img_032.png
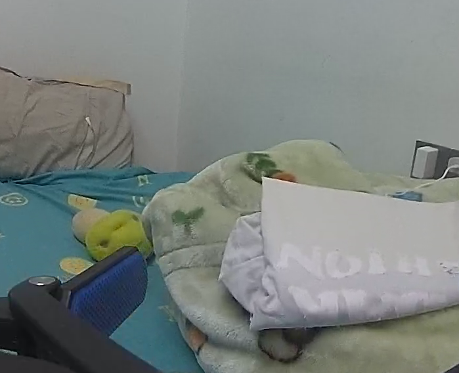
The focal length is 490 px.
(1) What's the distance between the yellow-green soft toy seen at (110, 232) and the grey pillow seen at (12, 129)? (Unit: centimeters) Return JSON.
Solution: {"estimate_cm": 52.5}
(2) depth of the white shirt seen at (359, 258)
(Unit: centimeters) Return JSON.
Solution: {"estimate_cm": 46.0}
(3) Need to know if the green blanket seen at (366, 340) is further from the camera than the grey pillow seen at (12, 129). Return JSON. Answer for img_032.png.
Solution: {"estimate": false}
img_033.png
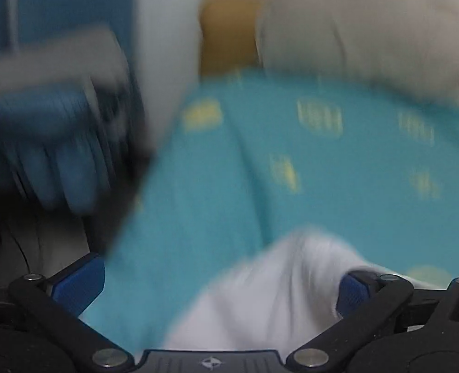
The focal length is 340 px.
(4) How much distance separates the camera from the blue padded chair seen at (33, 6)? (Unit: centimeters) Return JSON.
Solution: {"estimate_cm": 70.2}
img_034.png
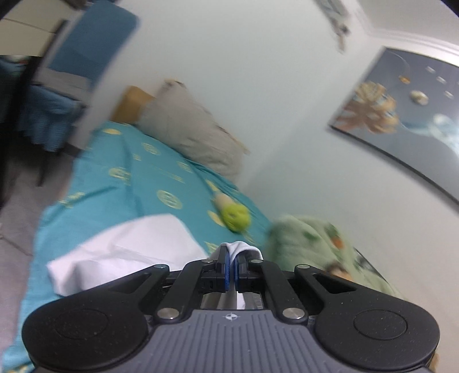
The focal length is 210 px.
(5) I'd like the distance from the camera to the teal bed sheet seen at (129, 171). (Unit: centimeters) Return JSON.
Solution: {"estimate_cm": 57.6}
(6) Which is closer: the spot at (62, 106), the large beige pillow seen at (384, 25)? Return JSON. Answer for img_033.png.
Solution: {"estimate": "spot at (62, 106)"}
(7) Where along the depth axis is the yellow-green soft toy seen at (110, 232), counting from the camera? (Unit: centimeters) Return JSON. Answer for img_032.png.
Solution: {"estimate_cm": 87.8}
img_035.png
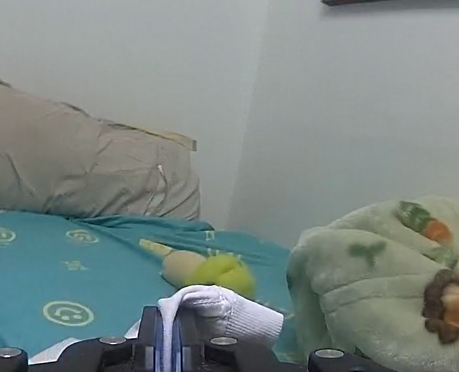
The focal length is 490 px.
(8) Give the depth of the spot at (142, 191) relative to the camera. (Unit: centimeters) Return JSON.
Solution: {"estimate_cm": 124.2}
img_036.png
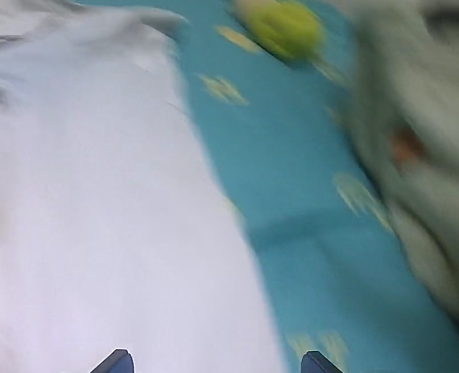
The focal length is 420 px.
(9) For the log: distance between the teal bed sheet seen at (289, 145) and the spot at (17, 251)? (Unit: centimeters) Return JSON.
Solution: {"estimate_cm": 29.4}
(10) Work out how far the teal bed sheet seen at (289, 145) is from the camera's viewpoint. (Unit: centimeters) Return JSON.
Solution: {"estimate_cm": 44.2}
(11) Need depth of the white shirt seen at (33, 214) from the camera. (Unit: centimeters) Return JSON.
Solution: {"estimate_cm": 25.7}
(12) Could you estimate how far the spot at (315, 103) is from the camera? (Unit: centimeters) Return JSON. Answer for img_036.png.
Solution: {"estimate_cm": 58.3}
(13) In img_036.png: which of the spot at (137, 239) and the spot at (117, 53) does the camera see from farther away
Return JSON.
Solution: {"estimate": "spot at (117, 53)"}
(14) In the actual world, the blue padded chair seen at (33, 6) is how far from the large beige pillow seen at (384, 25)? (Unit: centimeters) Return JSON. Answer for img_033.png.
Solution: {"estimate_cm": 83.9}
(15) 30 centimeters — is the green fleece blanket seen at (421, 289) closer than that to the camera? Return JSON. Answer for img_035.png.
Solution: {"estimate": false}
